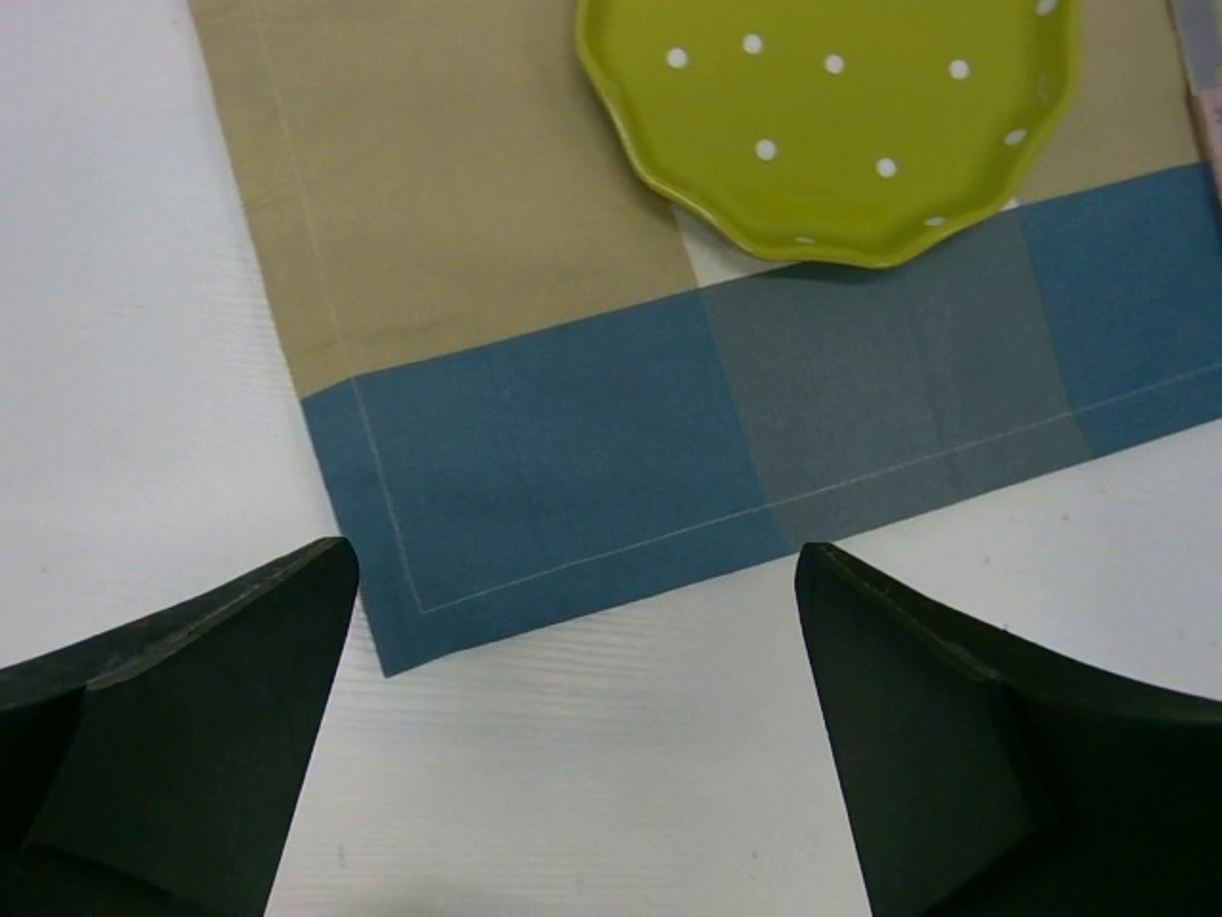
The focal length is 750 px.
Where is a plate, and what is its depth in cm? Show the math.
Location: (839, 115)
Endpoints: (619, 134), (1051, 134)
Size in the image = 1051 - 619 = 432 px
Actual size ~ 16.4 cm
Distance from the camera = focal length * actual size / size in the image = 750 * 16.4 / 432 = 28.5 cm
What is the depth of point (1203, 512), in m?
0.32
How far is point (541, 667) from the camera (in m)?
0.29
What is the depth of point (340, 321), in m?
0.27
